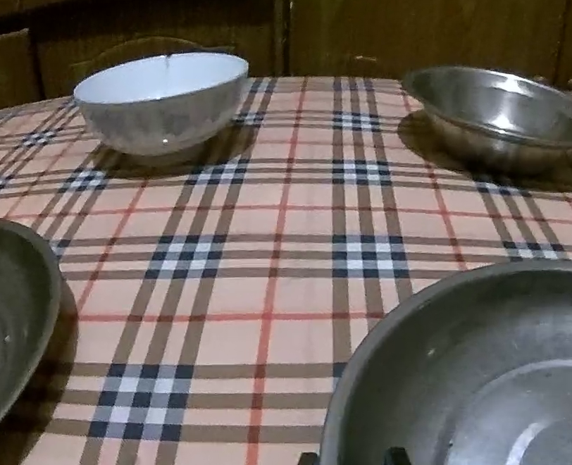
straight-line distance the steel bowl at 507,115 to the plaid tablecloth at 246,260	28.4cm
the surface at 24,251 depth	26.2cm
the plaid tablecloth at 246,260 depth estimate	28.1cm
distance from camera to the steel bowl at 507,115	42.8cm
